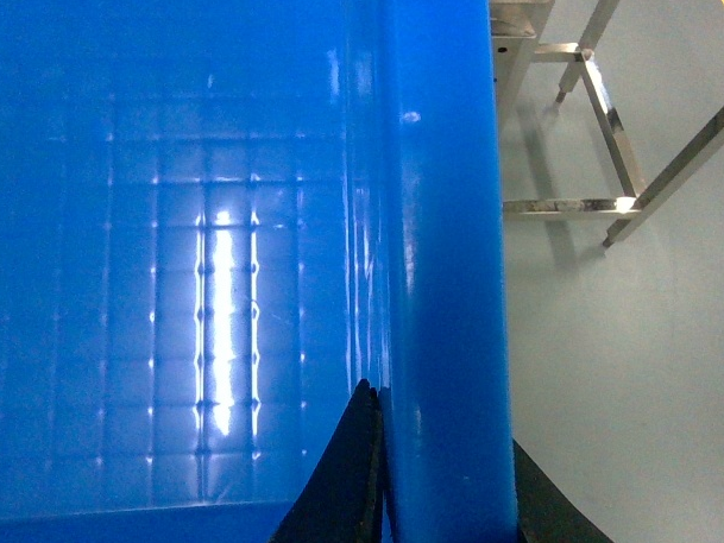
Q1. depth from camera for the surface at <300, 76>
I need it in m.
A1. 0.24 m

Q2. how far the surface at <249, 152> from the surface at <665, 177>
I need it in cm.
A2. 101 cm

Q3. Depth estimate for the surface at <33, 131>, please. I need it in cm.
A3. 24 cm

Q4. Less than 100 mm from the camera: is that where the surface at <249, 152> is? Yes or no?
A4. no

